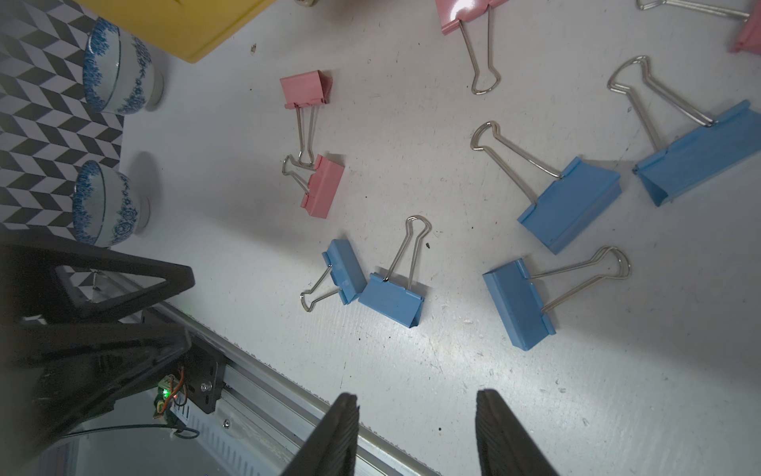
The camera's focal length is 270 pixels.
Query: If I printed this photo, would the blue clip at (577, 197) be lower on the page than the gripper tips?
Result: No.
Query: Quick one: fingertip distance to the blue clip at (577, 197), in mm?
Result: Close to 141 millimeters.
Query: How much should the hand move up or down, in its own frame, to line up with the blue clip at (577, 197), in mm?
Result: Shift 43 millimeters up.
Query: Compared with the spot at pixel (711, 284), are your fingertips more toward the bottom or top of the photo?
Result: The fingertips are closer to the bottom edge than the spot at pixel (711, 284).
